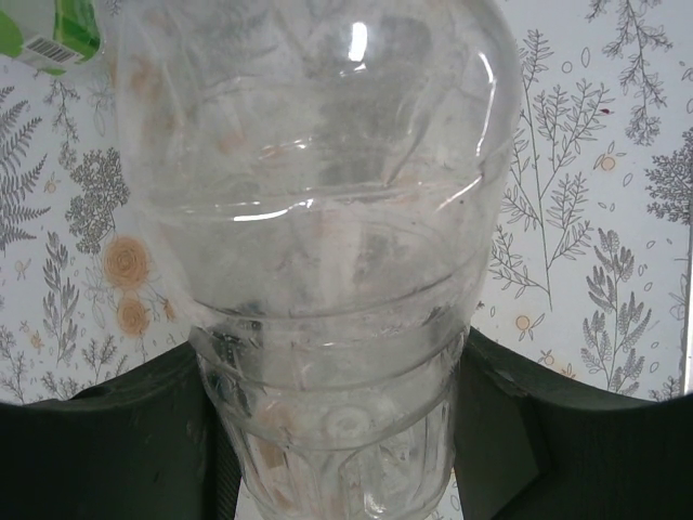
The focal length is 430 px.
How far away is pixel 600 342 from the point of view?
0.256 metres

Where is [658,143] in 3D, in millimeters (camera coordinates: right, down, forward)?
(184, -68, 244)

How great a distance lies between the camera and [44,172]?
0.342m

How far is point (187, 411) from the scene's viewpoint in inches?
3.50

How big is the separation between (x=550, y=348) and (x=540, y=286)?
0.128 ft

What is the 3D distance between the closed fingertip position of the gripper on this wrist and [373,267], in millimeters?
137

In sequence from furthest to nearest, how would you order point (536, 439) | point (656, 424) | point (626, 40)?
1. point (626, 40)
2. point (536, 439)
3. point (656, 424)

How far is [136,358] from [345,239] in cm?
19.1

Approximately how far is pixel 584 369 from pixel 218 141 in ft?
0.938

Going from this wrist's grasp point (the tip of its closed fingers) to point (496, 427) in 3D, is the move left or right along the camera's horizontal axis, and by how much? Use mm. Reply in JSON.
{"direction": "right", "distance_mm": 29}

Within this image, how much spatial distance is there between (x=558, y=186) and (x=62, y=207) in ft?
1.204

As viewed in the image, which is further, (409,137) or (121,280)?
(121,280)

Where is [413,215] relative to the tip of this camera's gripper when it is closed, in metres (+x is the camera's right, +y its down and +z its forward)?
(0.045, -0.049, 0.128)

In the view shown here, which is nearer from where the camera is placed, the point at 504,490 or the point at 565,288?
the point at 504,490

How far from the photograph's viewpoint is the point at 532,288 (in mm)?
263

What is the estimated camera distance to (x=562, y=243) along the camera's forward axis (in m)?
0.258

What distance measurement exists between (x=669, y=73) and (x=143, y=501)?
0.316m

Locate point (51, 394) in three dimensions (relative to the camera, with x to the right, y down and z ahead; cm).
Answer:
(-24.3, 11.2, 35.1)

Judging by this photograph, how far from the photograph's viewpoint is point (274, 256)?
300 mm

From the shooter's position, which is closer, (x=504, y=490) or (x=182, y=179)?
(x=504, y=490)

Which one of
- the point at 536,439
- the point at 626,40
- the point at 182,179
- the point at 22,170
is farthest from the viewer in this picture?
the point at 22,170

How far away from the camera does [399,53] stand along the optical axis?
273 millimetres

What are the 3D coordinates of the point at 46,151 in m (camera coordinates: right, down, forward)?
(-0.240, -0.089, 0.340)

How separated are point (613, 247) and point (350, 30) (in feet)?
0.705

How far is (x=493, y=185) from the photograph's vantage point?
0.265 meters

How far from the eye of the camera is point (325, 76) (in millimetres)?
284

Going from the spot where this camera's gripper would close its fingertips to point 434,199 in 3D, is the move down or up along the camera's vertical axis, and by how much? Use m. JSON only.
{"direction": "up", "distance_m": 0.058}
